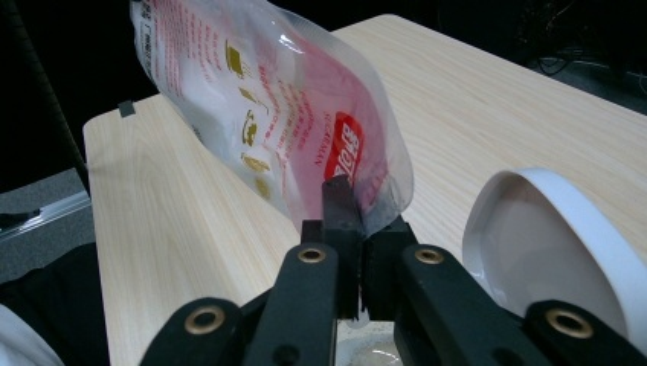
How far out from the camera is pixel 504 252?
13.9cm

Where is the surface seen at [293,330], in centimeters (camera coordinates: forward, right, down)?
(5.4, -0.5, 2.4)

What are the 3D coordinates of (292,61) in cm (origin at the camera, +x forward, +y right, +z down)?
(12.1, -1.1, -4.5)

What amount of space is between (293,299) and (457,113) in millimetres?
418

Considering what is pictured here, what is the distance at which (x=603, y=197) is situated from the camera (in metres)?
0.31

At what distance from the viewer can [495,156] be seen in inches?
14.32

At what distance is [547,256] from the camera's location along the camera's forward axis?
114mm

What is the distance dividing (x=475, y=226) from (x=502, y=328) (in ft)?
0.36

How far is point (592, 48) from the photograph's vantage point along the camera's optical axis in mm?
1551

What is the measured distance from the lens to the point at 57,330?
0.35 metres

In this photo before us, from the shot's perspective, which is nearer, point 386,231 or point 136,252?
point 386,231

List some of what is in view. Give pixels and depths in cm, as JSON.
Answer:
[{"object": "white bowl", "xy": [550, 244], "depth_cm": 11.2}, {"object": "pouch", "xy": [283, 107], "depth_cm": 14.3}]

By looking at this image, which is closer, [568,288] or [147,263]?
[568,288]

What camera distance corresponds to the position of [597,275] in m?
0.09

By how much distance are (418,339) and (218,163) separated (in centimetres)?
36.6

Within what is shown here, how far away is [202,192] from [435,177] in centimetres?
25.7

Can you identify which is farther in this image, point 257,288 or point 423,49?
point 423,49

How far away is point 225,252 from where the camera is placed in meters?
0.32
